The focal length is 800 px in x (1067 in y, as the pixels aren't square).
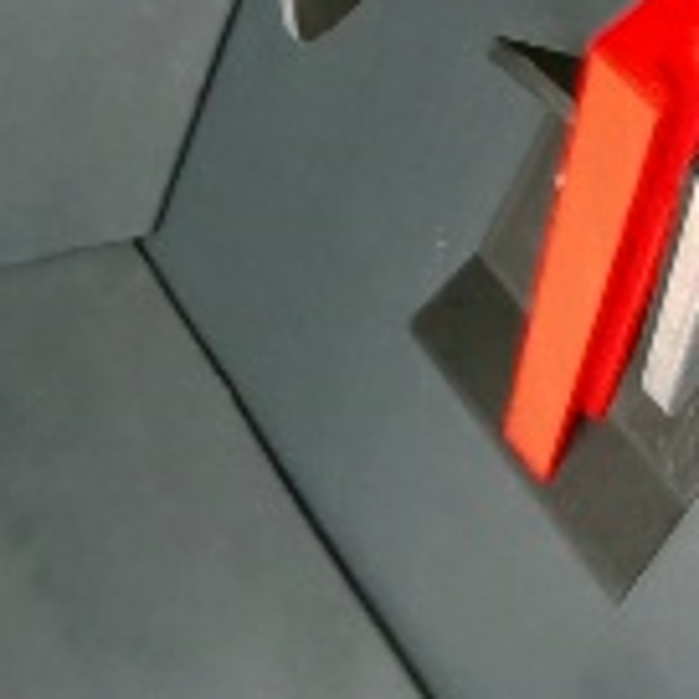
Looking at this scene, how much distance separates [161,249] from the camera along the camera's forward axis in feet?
1.608

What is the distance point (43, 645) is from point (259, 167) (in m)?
0.213

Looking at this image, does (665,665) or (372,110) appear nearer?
(665,665)

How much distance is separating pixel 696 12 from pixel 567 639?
0.225 meters

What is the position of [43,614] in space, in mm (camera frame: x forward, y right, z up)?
(434, -155, -101)

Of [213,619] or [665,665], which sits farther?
[213,619]

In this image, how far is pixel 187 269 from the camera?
0.478 meters

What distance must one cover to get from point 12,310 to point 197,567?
0.554 feet

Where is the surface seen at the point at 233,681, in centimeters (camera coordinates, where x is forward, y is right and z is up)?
(41.0, -5.6, -12.3)

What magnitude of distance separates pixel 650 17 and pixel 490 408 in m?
0.153

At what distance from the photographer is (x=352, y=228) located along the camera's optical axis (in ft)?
1.310

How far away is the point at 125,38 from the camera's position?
43.2 centimetres

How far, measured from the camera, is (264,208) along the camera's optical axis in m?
0.434

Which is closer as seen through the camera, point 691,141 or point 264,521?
point 691,141

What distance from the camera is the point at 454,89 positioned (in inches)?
13.93

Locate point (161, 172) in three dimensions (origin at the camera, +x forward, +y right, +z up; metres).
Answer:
(0.466, -0.105, 0.076)

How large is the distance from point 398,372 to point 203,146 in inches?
6.14

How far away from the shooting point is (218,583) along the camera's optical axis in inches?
16.79

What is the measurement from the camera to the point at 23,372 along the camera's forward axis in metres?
0.480

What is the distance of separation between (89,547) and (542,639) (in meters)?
0.238

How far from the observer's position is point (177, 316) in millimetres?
479

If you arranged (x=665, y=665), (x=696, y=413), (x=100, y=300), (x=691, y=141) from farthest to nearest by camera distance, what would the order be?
1. (x=100, y=300)
2. (x=665, y=665)
3. (x=696, y=413)
4. (x=691, y=141)

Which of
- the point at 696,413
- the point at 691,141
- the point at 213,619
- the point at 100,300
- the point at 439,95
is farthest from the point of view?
the point at 100,300
